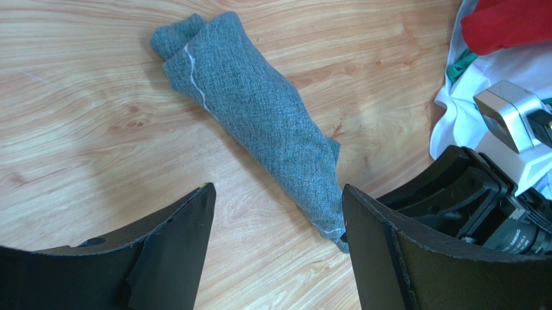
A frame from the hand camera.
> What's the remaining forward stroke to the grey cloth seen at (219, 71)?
approximately 8.8 cm
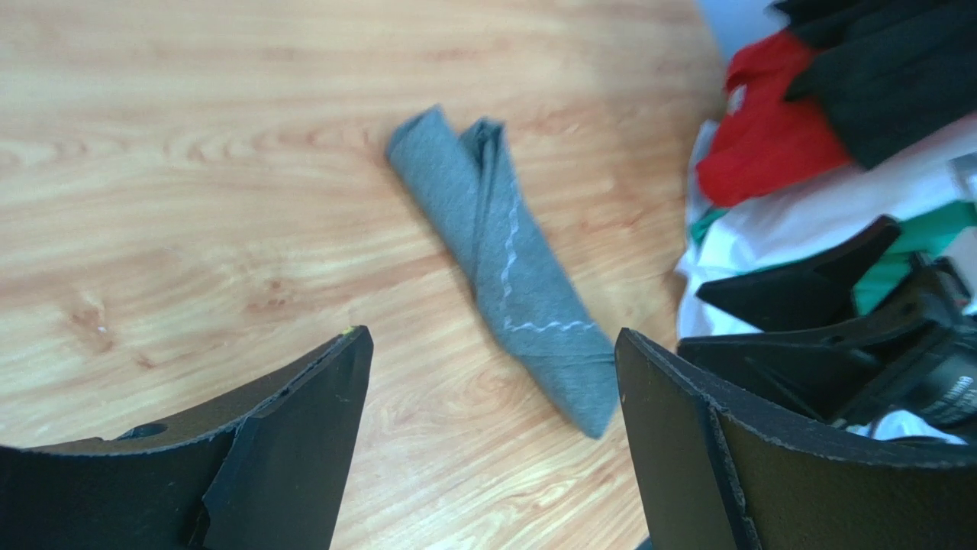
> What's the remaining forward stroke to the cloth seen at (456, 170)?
approximately 20.0 cm
